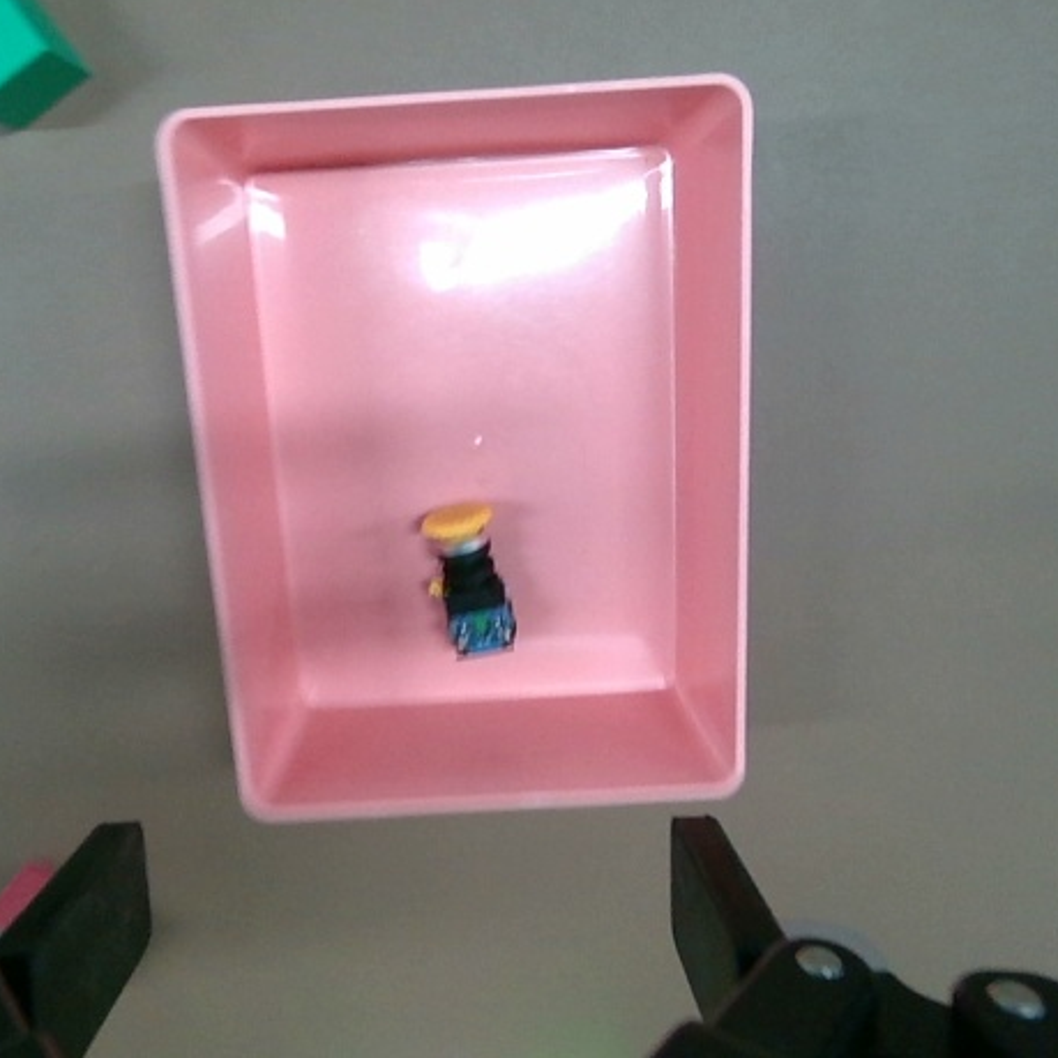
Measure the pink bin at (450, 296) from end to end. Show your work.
Real size ~ 32.6 cm
Edges: (452, 94), (498, 807)
Apparent size = sqrt((498 - 452)**2 + (807 - 94)**2) = 714 px
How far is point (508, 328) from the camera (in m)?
0.470
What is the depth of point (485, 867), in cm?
55.0
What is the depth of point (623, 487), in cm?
49.1
